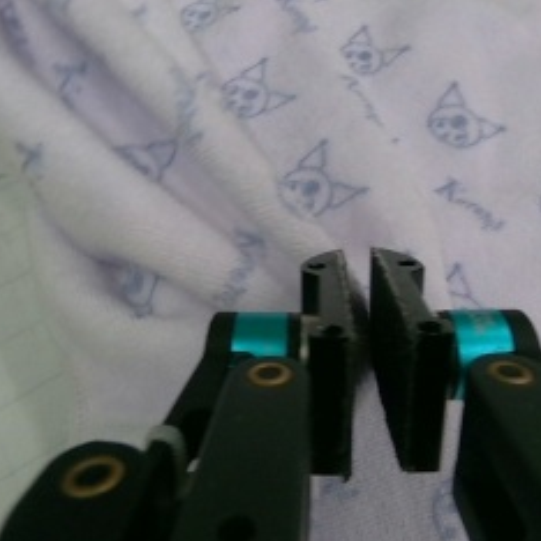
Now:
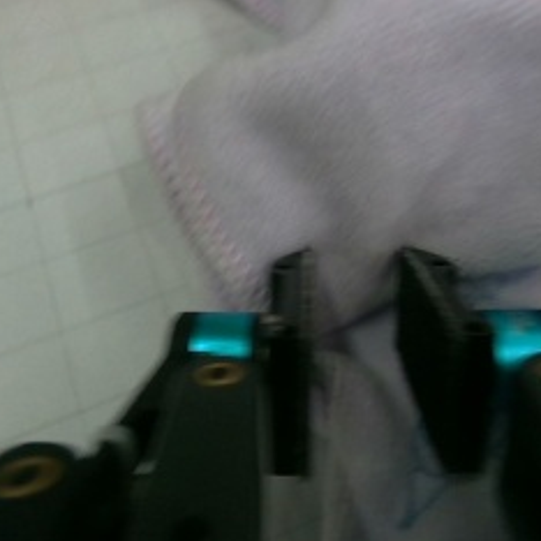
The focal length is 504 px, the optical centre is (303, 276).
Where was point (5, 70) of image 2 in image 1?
out of view
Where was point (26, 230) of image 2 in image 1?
out of view
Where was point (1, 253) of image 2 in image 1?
out of view
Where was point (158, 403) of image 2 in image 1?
on the gripper
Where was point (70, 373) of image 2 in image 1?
out of view
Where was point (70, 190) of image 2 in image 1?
out of view
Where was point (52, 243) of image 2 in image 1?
out of view
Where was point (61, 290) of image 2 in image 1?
out of view
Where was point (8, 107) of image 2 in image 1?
out of view
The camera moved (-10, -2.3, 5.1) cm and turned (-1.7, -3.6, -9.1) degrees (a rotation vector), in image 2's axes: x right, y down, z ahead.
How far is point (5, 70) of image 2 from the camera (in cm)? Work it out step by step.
Match in image 1: out of view, so can't triangulate
Depth by eye ~ 14.6 cm
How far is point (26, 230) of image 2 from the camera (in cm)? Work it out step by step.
Match in image 1: out of view, so can't triangulate
Depth by eye ~ 12.4 cm
